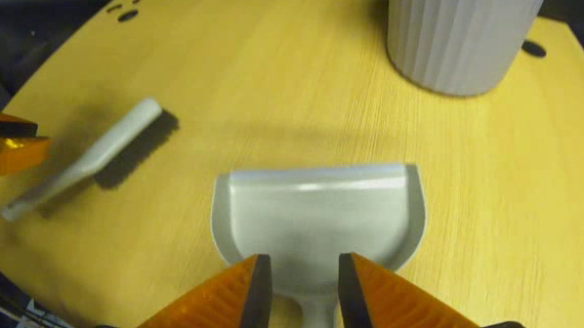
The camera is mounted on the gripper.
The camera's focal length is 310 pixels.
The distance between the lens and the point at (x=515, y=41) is 20 cm.
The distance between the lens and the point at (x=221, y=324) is 9 cm.
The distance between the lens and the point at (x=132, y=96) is 36 cm.
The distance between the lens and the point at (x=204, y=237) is 26 cm.
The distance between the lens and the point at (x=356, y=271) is 13 cm.
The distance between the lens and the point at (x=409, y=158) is 27 cm.
